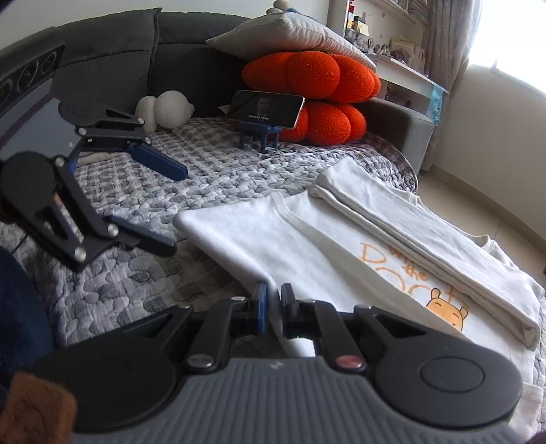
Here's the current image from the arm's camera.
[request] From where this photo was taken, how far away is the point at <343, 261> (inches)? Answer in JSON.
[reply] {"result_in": 8.7}
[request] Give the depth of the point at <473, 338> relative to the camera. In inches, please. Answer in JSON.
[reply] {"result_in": 6.2}
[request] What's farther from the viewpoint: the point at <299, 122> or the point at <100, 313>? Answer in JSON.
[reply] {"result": "point at <299, 122>"}
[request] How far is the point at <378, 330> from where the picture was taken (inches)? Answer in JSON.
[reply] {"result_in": 2.7}
